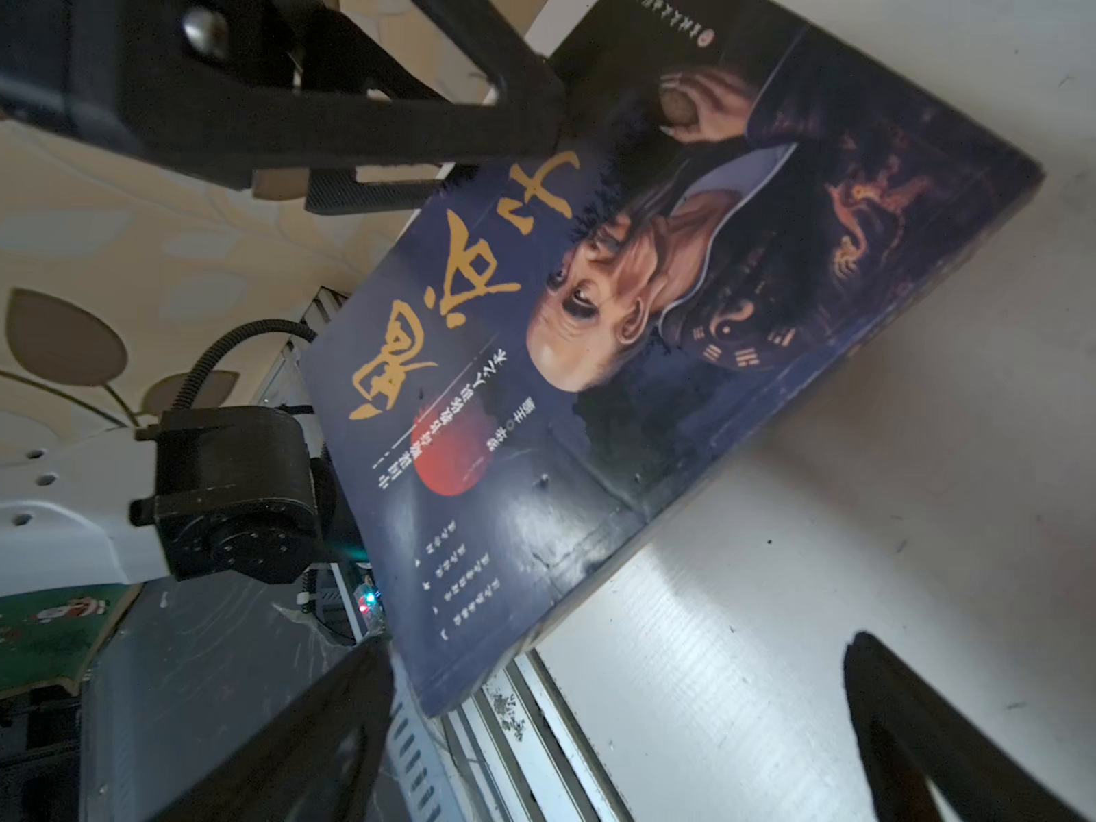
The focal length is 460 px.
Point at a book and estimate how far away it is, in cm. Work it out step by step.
Position in the image: (618, 295)
Opposite edges: (354, 512), (863, 55)
Size in pixels = sqrt((863 - 354)**2 + (512 - 55)**2) = 684 px
Real size ~ 18.8 cm
Depth = focal length * real size / size in pixels = 460 * 18.8 / 684 = 12.6 cm
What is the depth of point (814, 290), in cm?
10.4
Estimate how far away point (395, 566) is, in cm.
13.8
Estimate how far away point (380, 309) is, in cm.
16.6
